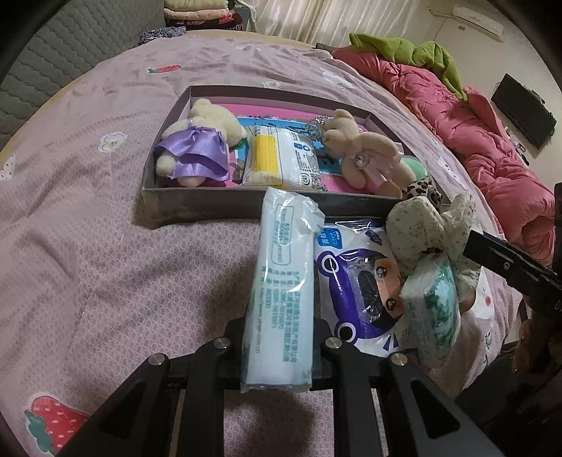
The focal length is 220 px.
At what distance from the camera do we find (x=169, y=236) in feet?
0.397

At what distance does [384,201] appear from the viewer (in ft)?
0.497

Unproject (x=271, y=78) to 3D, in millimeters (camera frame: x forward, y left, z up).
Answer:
(331, 14, 330)

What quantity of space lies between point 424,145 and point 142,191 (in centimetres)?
53.4

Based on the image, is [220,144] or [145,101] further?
[145,101]

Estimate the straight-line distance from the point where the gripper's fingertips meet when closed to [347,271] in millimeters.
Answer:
48

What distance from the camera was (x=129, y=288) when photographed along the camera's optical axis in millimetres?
102

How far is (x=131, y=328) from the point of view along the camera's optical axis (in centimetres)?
9.3

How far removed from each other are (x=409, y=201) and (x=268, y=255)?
12.3 centimetres

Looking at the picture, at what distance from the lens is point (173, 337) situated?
10.1 centimetres

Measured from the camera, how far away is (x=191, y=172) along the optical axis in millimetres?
130

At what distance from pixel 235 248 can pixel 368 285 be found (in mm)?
89

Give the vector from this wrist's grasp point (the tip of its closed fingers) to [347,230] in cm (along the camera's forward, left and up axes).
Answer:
(2.1, -5.1, 4.6)

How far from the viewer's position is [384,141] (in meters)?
0.156

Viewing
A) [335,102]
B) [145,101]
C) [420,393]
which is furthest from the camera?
[335,102]

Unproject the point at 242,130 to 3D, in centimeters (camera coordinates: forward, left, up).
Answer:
(18.8, 3.5, 11.3)

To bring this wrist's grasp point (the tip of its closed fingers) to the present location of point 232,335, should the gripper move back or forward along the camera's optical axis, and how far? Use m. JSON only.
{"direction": "back", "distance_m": 0.051}

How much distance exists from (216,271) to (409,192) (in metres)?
0.154

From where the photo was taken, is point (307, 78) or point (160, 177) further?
point (307, 78)

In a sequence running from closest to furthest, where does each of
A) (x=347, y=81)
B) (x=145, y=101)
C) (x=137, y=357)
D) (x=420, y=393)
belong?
(x=420, y=393), (x=137, y=357), (x=145, y=101), (x=347, y=81)

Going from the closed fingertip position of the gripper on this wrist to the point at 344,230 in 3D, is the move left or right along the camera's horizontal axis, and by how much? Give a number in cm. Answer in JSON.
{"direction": "right", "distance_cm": 4.7}

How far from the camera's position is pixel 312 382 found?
0.201 ft

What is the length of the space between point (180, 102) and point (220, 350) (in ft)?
0.843

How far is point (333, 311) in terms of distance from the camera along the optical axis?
0.121 meters

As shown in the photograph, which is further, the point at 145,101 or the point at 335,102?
the point at 335,102

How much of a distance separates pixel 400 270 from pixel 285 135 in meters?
0.159

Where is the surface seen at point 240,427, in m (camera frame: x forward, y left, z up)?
(0.084, 0.021, -0.098)
